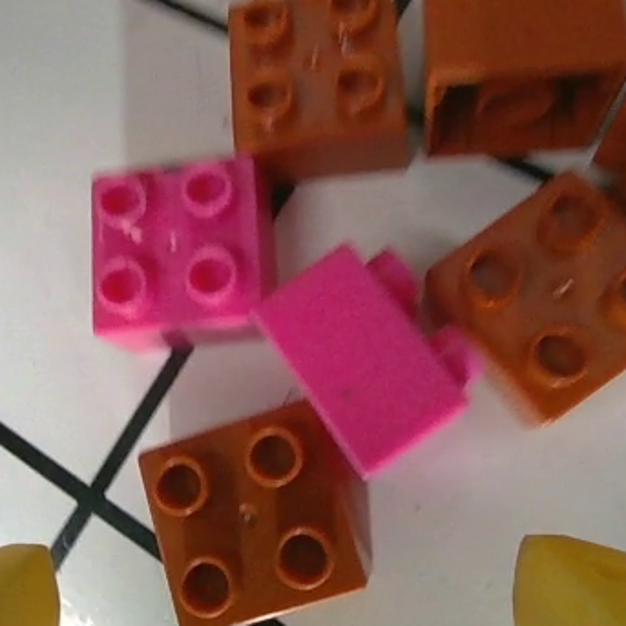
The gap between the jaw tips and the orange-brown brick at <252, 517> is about 1.0 in.
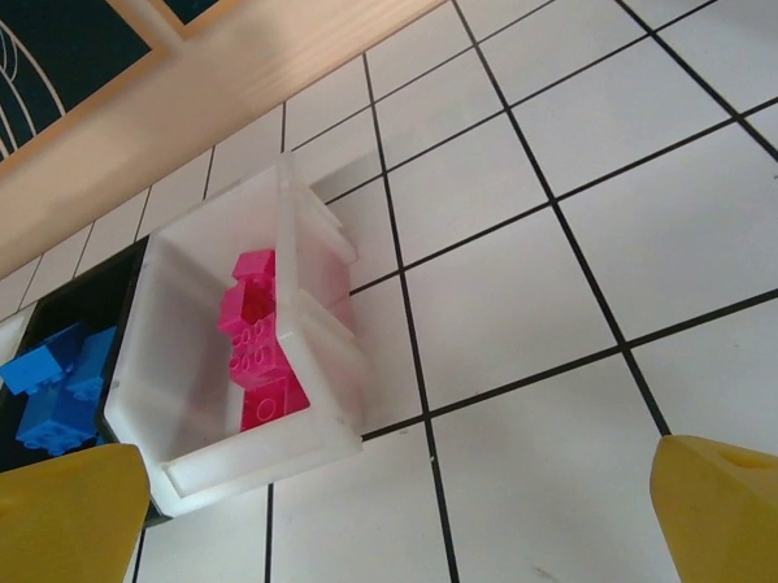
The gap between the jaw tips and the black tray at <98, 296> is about 14.1 in.
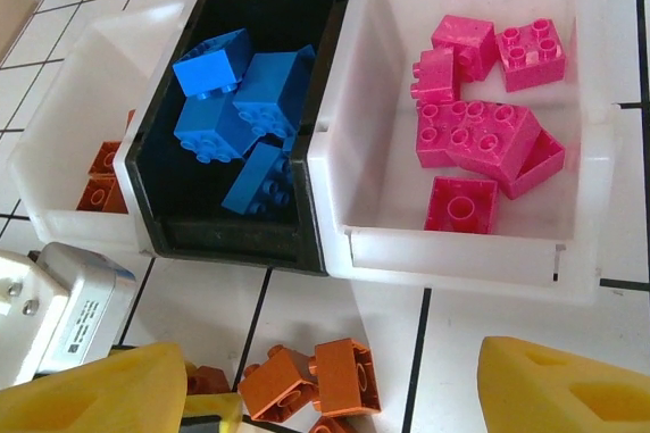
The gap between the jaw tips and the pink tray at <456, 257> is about 4.8 in.
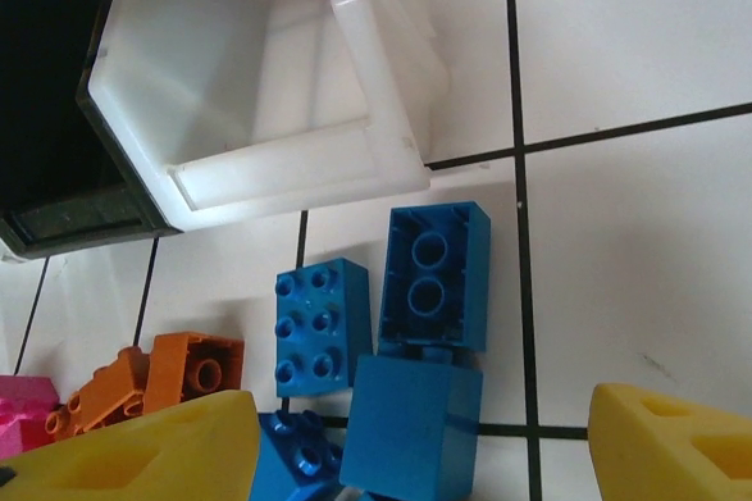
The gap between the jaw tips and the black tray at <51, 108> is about 11.9 in.
